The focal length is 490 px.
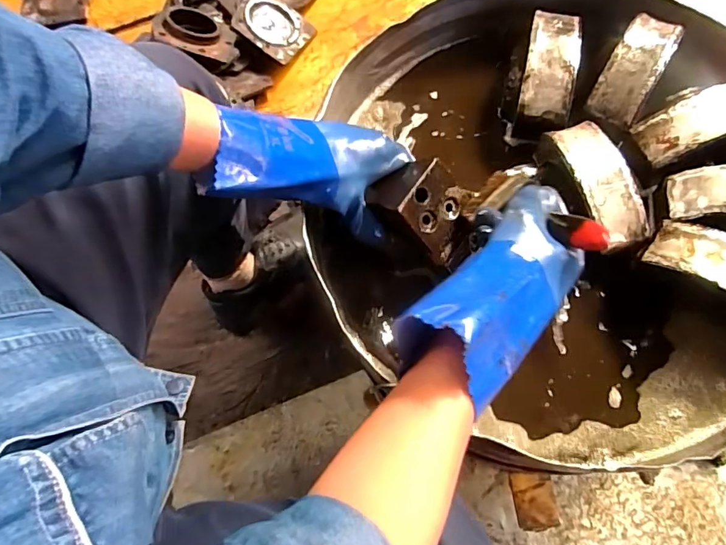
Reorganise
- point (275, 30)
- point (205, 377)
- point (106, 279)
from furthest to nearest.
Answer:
point (275, 30), point (205, 377), point (106, 279)

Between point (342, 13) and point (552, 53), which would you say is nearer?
point (552, 53)

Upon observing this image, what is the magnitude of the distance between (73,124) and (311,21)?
1062 mm

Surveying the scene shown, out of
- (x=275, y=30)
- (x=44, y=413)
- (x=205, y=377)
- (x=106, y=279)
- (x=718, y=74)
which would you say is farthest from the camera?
(x=275, y=30)

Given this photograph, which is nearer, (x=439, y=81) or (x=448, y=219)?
(x=448, y=219)

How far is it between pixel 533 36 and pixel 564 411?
453 millimetres

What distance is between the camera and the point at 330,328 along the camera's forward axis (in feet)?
2.863

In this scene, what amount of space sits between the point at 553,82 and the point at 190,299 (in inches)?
28.34

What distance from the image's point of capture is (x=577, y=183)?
51.0 centimetres

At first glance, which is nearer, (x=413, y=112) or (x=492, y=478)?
(x=413, y=112)

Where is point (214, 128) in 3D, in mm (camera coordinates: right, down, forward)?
(-119, -117, 406)

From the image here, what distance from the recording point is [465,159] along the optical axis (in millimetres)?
618

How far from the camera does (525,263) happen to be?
0.351 m

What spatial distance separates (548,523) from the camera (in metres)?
0.557

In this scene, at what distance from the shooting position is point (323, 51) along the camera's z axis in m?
1.179

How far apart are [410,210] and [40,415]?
332 millimetres

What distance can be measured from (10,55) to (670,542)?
933 mm

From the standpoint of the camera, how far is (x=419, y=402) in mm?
310

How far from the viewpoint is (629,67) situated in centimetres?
55.5

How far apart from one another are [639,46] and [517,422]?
474 millimetres

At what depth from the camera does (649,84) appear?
0.544m

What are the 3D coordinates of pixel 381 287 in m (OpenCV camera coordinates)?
(0.023, 0.017, 0.575)

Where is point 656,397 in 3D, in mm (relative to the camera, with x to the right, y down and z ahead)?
(309, 132, 488)
